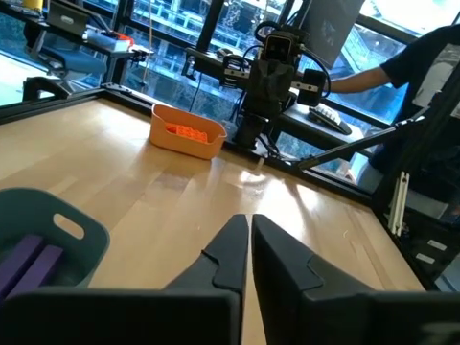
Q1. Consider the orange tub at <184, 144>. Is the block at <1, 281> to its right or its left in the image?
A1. left

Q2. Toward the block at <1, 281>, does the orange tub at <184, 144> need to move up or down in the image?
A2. down

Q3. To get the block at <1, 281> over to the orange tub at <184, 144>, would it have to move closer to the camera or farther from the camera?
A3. farther

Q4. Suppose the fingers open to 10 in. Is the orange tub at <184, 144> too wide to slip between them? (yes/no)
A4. no

